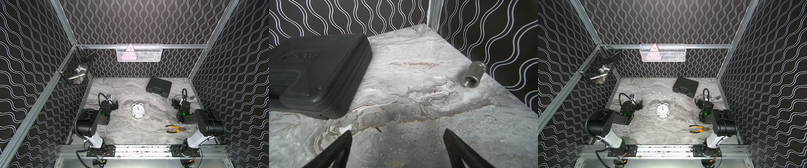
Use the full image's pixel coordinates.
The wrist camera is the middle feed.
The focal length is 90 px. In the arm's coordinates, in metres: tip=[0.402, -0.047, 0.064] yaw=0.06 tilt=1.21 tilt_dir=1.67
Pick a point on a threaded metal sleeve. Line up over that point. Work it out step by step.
Threaded metal sleeve: pixel (472, 74)
Spot straight below the gripper: (403, 147)
Error right in the image ≈ 0.126 m
Error up in the image ≈ 0.096 m
Image right, in the arm's axes = (cos(yaw), sin(yaw)) = (cos(0.06), sin(0.06)) = (0.998, 0.060)
Image up, in the arm's axes = (-sin(yaw), cos(yaw)) = (-0.060, 0.998)
Move = error right · image right + error up · image up = 0.126 · (0.998, 0.060) + 0.096 · (-0.060, 0.998) = (0.120, 0.103) m
Goal = tip + move = (0.402, -0.047) + (0.120, 0.103) = (0.522, 0.056) m
Distance to move = √(0.120² + 0.103²) = 0.158 m
Lined up already (within 0.02 m)? 0.158 ≥ 0.02, so no
